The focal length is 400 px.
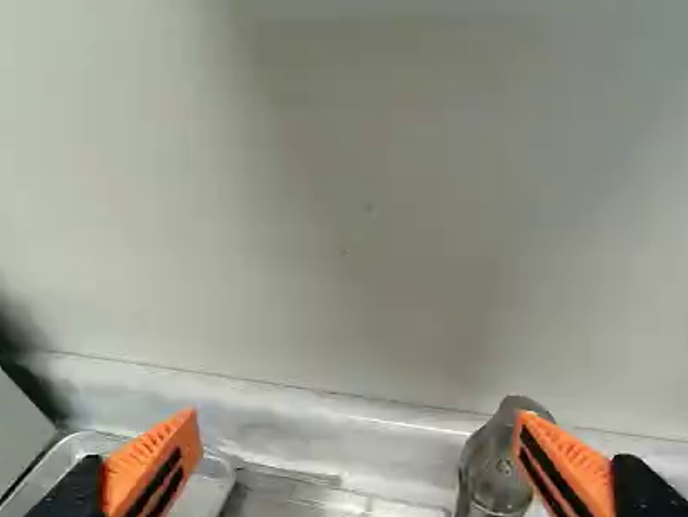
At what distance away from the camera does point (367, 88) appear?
0.809 ft

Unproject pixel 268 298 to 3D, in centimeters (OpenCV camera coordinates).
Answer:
(-6.6, 3.6, 35.1)

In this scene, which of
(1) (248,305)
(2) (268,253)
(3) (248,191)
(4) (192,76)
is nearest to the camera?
(4) (192,76)

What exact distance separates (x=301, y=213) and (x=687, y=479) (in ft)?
1.269

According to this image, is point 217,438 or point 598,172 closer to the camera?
point 598,172

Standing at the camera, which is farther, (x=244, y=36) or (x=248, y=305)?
(x=248, y=305)

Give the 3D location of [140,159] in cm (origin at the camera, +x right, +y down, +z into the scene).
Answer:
(-14.7, -7.0, 30.8)

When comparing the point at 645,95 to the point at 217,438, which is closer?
the point at 645,95

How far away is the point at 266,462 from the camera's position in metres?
0.430

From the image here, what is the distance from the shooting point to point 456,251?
0.285 m

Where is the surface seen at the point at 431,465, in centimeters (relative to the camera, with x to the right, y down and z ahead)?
(8.8, 20.8, 37.4)

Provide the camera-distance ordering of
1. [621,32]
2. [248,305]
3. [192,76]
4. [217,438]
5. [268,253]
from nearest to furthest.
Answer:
[621,32], [192,76], [268,253], [248,305], [217,438]

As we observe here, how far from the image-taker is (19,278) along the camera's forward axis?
419mm

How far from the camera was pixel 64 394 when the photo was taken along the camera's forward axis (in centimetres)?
47.4

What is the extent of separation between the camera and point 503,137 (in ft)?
0.792

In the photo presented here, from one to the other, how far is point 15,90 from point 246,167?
17.1 cm

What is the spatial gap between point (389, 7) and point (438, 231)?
128mm

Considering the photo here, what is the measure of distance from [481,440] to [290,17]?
0.263 metres

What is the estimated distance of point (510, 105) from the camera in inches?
9.16

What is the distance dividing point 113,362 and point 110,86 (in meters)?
0.311

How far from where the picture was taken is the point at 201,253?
342 mm

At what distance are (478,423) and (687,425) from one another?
17.1 cm

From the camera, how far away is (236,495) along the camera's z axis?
1.313 feet
